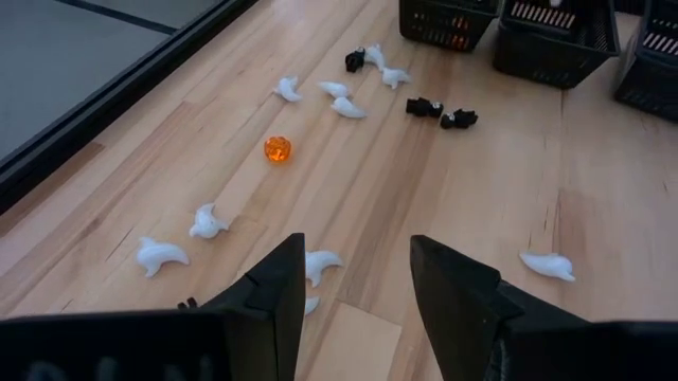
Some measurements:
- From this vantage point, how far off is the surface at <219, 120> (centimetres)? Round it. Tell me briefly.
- Close to 32 cm.
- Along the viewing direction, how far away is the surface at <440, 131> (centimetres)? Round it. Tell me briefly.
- Looks like 32 cm.
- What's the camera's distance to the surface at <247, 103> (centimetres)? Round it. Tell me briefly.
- Looks like 33 cm.
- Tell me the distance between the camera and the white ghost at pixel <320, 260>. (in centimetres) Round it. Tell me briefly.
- Looks like 23 cm.
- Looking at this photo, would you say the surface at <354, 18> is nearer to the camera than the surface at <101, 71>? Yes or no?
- Yes.
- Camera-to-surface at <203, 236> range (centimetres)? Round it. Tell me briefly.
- That's 24 cm.
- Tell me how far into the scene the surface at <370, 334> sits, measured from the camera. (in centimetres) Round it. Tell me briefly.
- Somewhere near 21 cm.
